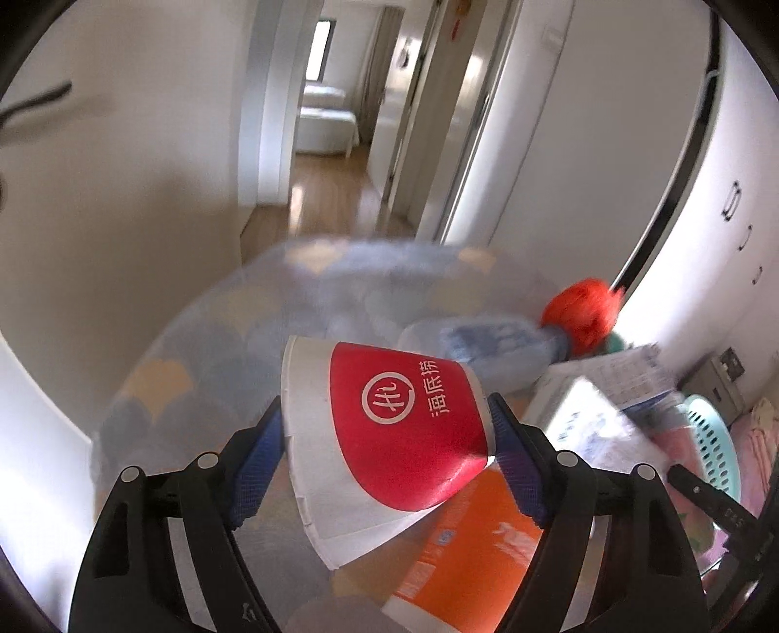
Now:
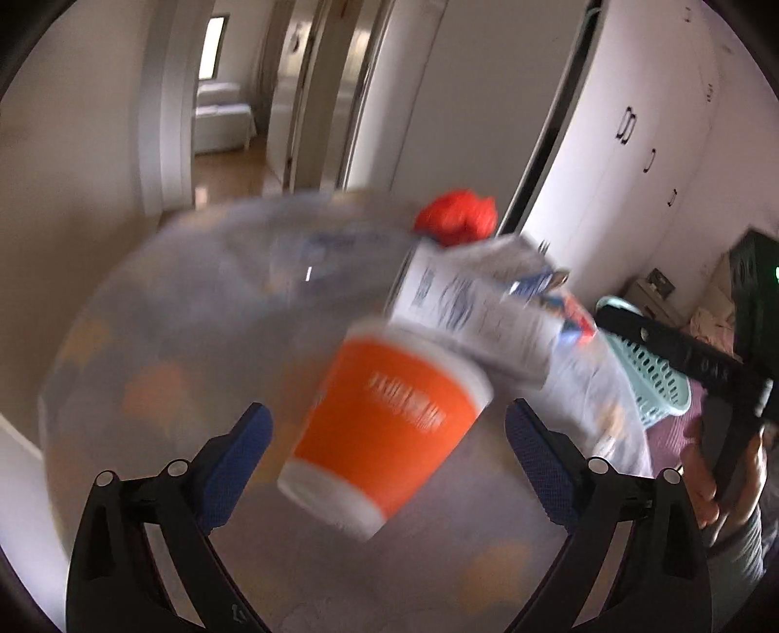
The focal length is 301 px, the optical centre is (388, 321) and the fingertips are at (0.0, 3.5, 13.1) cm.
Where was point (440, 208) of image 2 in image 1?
[573, 300]
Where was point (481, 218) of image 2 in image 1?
[610, 314]
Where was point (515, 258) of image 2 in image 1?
[640, 375]
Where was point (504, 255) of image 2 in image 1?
[632, 371]
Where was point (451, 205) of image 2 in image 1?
[584, 298]
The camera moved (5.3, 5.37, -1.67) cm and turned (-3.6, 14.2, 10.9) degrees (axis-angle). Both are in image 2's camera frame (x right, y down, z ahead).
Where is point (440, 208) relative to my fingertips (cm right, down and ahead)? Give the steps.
Same point in image 1: (573, 300)
Lens distortion: noticeable, but triangulation still works here
Corrected for the turn = (573, 300) rotated by (3.6, -14.2, -10.9) degrees = (476, 259)
Parallax in y = 259 − 208 = 51 px
Pixels from centre = 259 − 321 = -62 px
Depth = (focal length × move down − pixels from centre × move ahead) / parallax = (301 × 5.37 − (-62) × (-1.67)) / 51 = (1616.37 − 103.54) / 51 = 1512.83 / 51 = 29.7 cm
Right of the camera ≈ 5.5 cm
Down from the camera ≈ -12.0 cm
Offset = (right, down, depth) − fingertips = (5.5, -12.0, 29.7) − (0.0, 3.5, 13.1) = (5.5, -15.5, 16.6) cm
Is that point where the fingertips would close? no
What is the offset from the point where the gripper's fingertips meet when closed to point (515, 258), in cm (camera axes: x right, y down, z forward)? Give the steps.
Same point in image 1: (640, 375)
Lens distortion: too large to triangulate
Estimated depth ≈ 26.5 cm
Right of the camera ≈ 12.2 cm
Down from the camera ≈ -6.1 cm
Offset = (right, down, depth) − fingertips = (12.2, -6.1, 26.5) − (0.0, 3.5, 13.1) = (12.2, -9.6, 13.4) cm
Is that point where the fingertips would close? no
